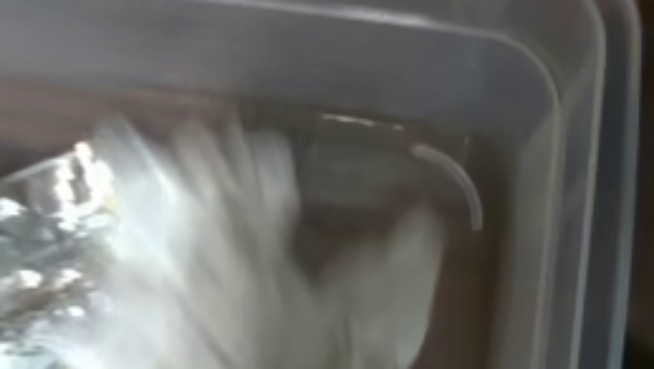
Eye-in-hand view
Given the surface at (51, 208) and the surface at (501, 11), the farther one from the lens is the surface at (51, 208).
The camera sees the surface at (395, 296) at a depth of 9.2 inches.
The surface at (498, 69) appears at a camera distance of 7.8 inches.
